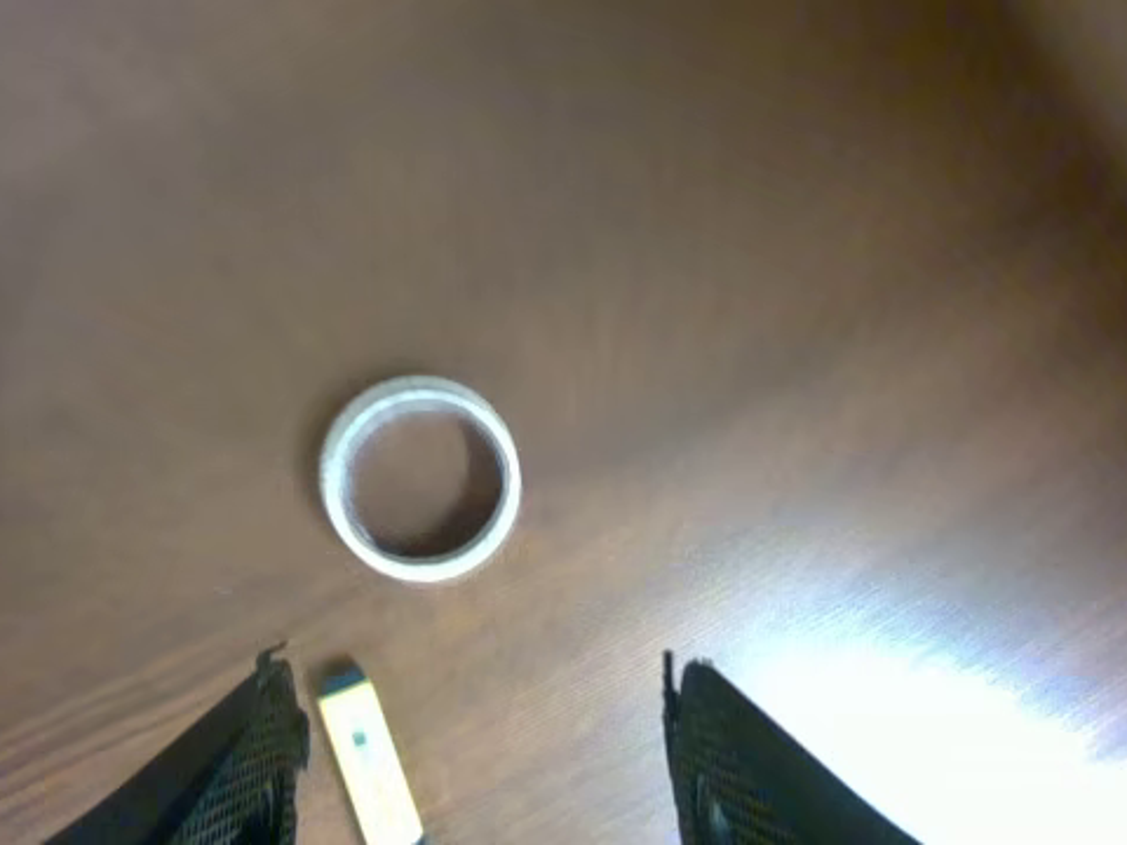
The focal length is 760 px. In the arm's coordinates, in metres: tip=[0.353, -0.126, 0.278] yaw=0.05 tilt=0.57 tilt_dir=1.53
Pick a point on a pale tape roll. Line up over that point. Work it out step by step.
Pale tape roll: pixel (414, 395)
Going straight down, the gripper lands at: (457, 573)
Error right in the picture ≈ -0.022 m
Error up in the picture ≈ 0.085 m
Picture right, in the arm's axes = (cos(yaw), sin(yaw)) = (cos(0.05), sin(0.05)) = (0.999, 0.050)
Picture up, in the arm's axes = (-sin(yaw), cos(yaw)) = (-0.050, 0.999)
Move = error right × picture right + error up × picture up = -0.022 × (0.999, 0.050) + 0.085 × (-0.050, 0.999) = (-0.026, 0.084) m
Goal = tip + move = (0.353, -0.126) + (-0.026, 0.084) = (0.327, -0.042) m
Distance to move = √((-0.026)² + 0.084²) = 0.088 m
Lined up to begin with (within 0.02 m)? 0.088 ≥ 0.02, so no
